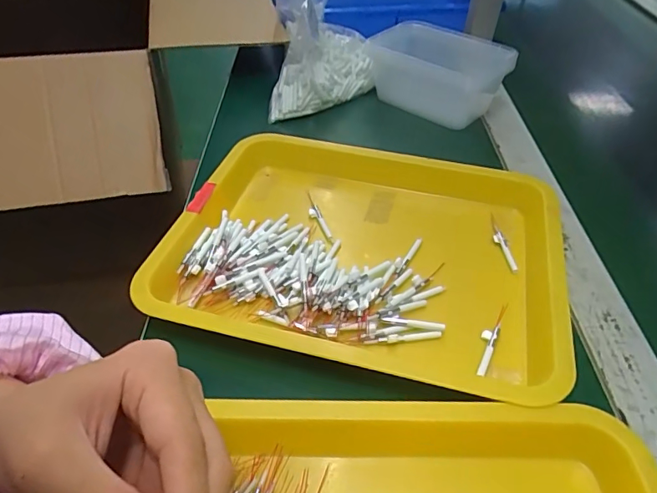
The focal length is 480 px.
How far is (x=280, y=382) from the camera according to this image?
0.364m

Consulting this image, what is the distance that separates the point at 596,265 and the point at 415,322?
188mm

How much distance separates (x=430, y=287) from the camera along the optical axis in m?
0.411

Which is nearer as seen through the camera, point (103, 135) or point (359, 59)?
point (103, 135)

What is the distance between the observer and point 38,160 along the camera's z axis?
0.584 meters

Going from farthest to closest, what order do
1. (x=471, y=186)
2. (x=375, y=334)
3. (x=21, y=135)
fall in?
1. (x=21, y=135)
2. (x=471, y=186)
3. (x=375, y=334)

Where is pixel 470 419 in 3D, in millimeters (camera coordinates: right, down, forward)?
(89, 109, 304)

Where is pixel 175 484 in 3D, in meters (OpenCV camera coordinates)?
(-0.049, 0.077, 0.156)

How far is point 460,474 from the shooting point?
30.5 centimetres

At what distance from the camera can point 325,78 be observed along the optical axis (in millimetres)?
641

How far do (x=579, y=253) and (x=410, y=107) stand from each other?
33.4 cm

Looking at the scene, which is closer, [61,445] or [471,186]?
[61,445]

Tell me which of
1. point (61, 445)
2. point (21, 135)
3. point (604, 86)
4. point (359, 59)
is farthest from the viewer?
point (604, 86)

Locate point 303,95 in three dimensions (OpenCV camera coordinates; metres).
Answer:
(-0.032, -0.196, 0.626)

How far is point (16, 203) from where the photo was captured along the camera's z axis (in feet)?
1.922

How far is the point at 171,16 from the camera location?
916mm

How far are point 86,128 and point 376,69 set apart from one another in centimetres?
37.9

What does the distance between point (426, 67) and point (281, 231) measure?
0.967 ft

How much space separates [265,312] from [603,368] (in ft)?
0.865

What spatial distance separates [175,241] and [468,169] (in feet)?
0.984

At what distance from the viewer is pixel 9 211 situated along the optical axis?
0.587m

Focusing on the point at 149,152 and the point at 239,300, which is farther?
the point at 149,152

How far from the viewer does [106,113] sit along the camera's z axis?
1.995 feet
